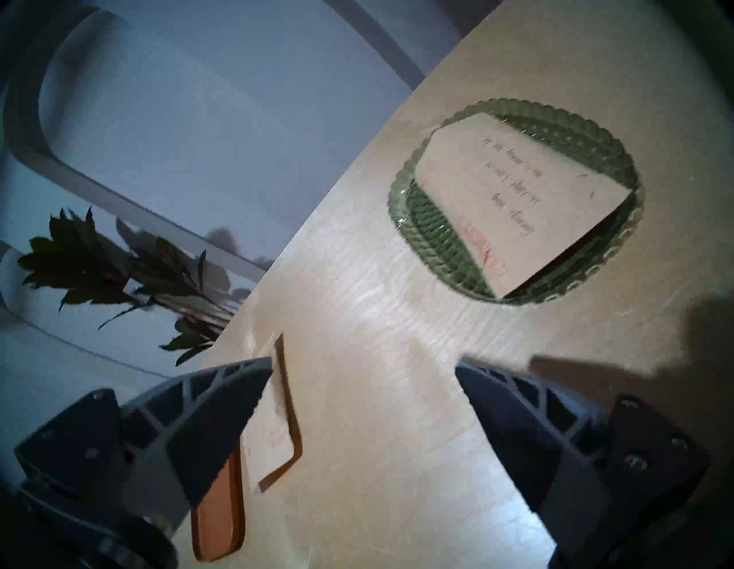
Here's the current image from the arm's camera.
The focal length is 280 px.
Q1. Give the depth of the surface at 419,480 relative to the camera. In cm, please. Just the number.
A1. 17.1

Q2. From where this photo was taken, how far away is the surface at 376,401? In cm, please. Just the number.
A2. 22.5

Q3. Need depth of the surface at 126,140 from the camera. In cm, please. Just the number.
A3. 114.5

